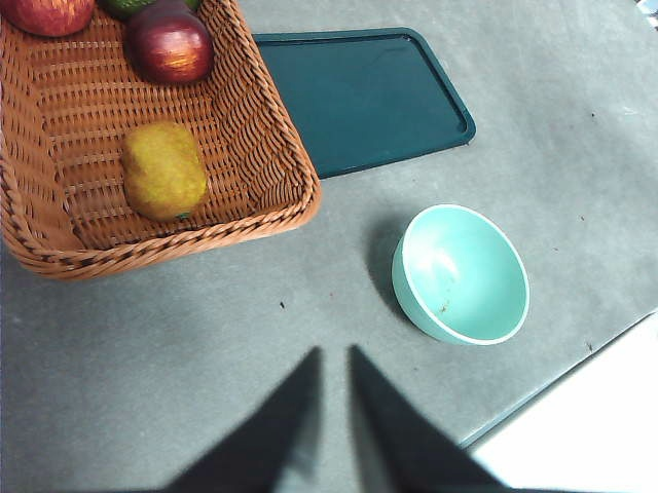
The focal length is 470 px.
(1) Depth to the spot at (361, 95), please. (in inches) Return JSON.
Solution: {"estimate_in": 19.3}
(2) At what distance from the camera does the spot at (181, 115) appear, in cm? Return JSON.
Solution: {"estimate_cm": 38.6}
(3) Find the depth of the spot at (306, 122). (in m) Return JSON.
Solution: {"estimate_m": 0.445}
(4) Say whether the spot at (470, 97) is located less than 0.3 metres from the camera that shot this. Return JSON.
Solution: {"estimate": false}
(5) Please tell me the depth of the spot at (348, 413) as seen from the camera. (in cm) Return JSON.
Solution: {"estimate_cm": 34.8}
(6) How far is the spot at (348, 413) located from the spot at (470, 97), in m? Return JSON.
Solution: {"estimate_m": 0.408}
